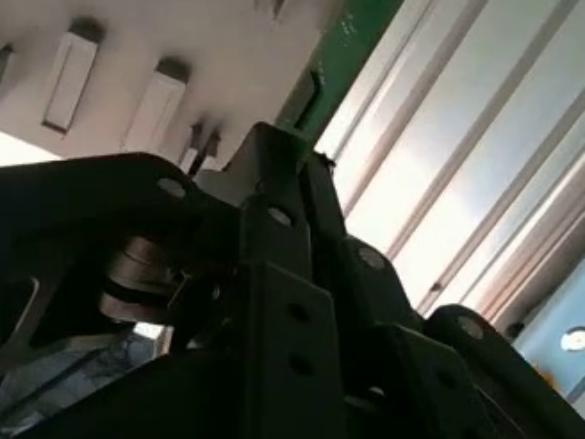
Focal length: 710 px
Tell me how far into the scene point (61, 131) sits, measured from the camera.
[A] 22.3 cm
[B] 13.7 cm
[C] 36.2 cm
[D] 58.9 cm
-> C
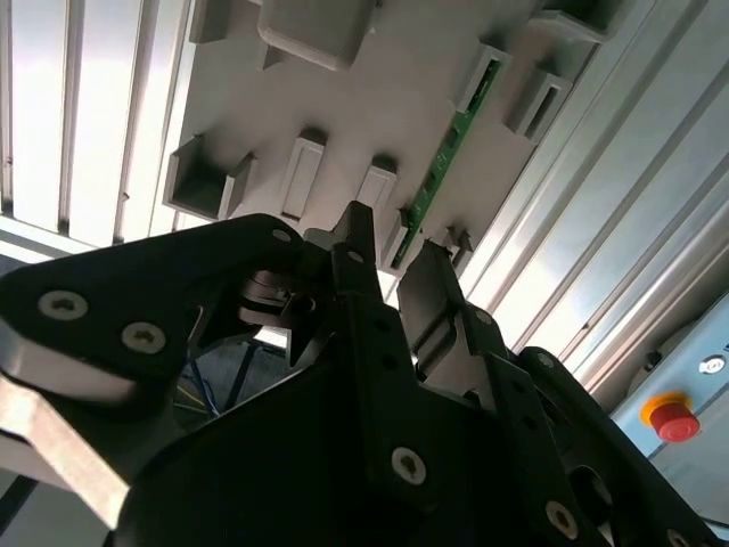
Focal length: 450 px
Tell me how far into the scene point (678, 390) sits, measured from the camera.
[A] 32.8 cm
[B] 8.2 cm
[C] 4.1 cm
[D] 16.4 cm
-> A
